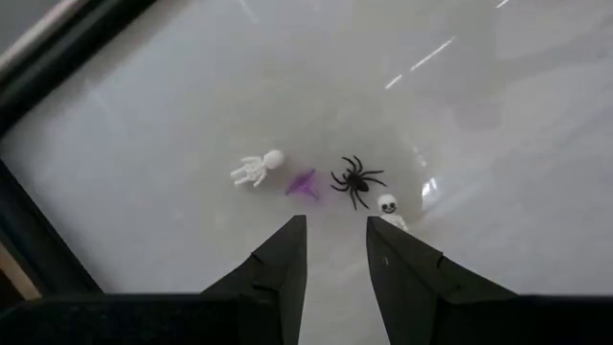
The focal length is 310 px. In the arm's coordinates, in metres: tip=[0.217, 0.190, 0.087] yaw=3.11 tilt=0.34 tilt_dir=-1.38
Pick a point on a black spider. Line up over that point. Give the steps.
Black spider: pixel (356, 180)
Going straight down, the gripper lands at: (336, 202)
Error right in the picture ≈ 0.013 m
Error up in the picture ≈ 0.014 m
Picture right, in the arm's axes = (cos(yaw), sin(yaw)) = (cos(3.11), sin(3.11)) = (-1.000, 0.032)
Picture up, in the arm's axes = (-sin(yaw), cos(yaw)) = (-0.032, -1.000)
Move = error right × picture right + error up × picture up = 0.013 × (-1.000, 0.032) + 0.014 × (-0.032, -1.000) = (-0.013, -0.014) m
New position = tip + move = (0.217, 0.190) + (-0.013, -0.014) = (0.204, 0.176) m
Length of the move = √((-0.013)² + (-0.014)²) = 0.019 m
Lined up before the move (within 0.02 m)? 0.019 < 0.02, so yes
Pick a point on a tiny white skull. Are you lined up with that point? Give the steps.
Tiny white skull: pixel (387, 205)
Going straight down, the gripper lands at: (336, 202)
Error right in the picture ≈ 0.031 m
Error up in the picture ≈ -0.001 m
Picture right, in the arm's axes = (cos(yaw), sin(yaw)) = (cos(3.11), sin(3.11)) = (-1.000, 0.032)
Picture up, in the arm's axes = (-sin(yaw), cos(yaw)) = (-0.032, -1.000)
Move = error right × picture right + error up × picture up = 0.031 × (-1.000, 0.032) + (-0.001) × (-0.032, -1.000) = (-0.031, 0.002) m
New position = tip + move = (0.217, 0.190) + (-0.031, 0.002) = (0.186, 0.192) m
Length of the move = √((-0.031)² + 0.002²) = 0.031 m
Lined up (within 0.02 m)? 0.031 ≥ 0.02, so no
